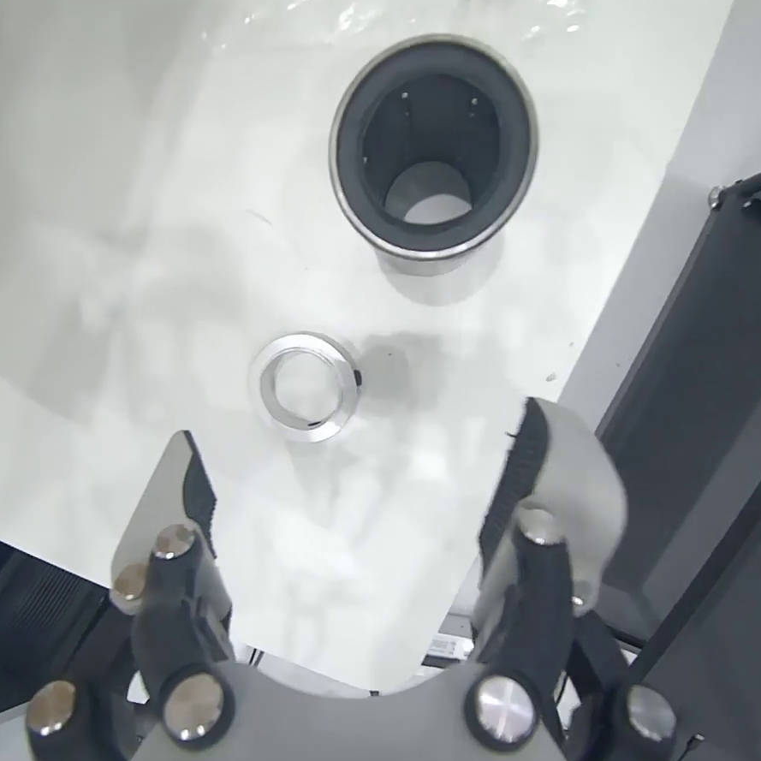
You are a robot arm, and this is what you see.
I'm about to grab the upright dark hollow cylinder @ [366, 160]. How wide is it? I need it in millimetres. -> About 49 mm across.
